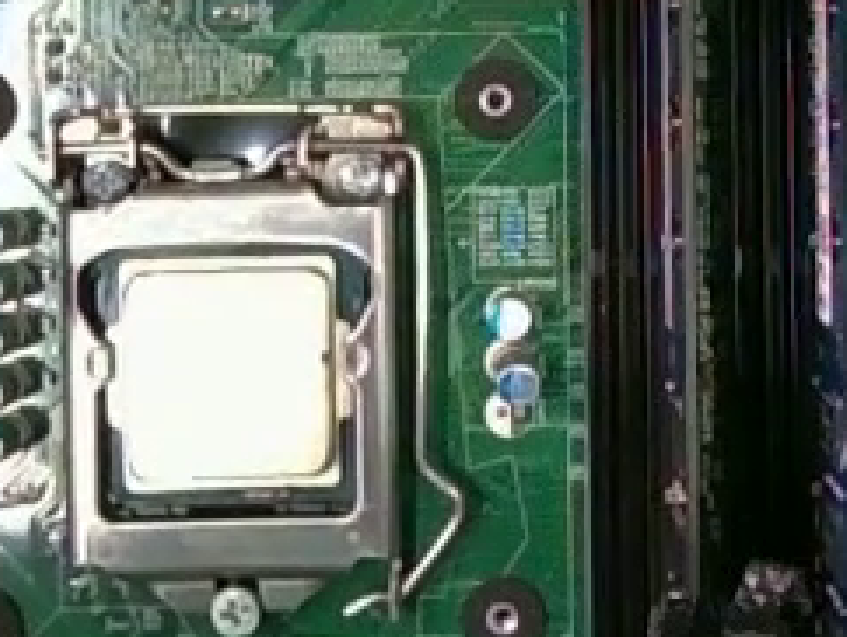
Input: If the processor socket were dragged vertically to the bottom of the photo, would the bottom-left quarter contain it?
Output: Yes.
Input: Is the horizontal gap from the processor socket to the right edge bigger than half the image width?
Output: Yes.
